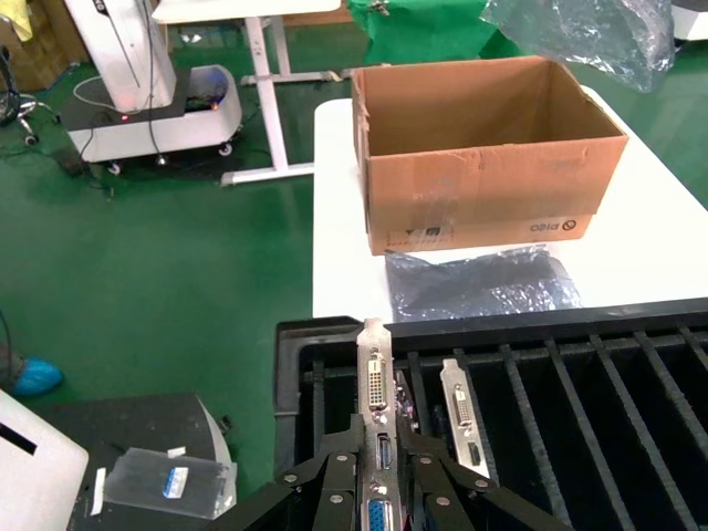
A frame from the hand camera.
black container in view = YES.
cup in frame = NO.
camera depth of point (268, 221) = 174.3 centimeters.
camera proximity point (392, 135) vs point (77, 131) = Point (392, 135).
